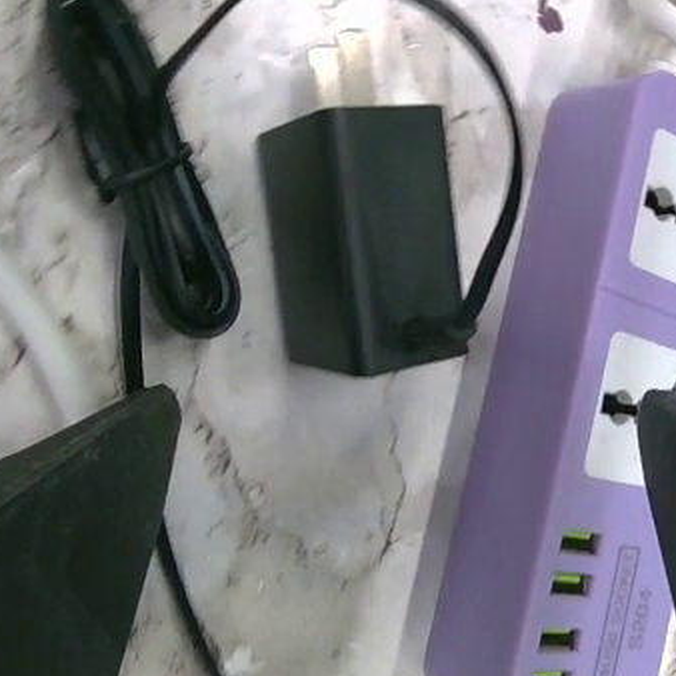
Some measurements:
<question>Told to pick the object farther right in the photo, which should the robot choose: the black rectangular plug adapter at [359, 239] or the purple plastic power strip at [545, 483]?</question>
<answer>The purple plastic power strip</answer>
<question>If this photo were rotated 90 degrees clockwise, would the purple plastic power strip at [545, 483] be below or above the black rectangular plug adapter at [359, 239]?</question>
<answer>Below</answer>
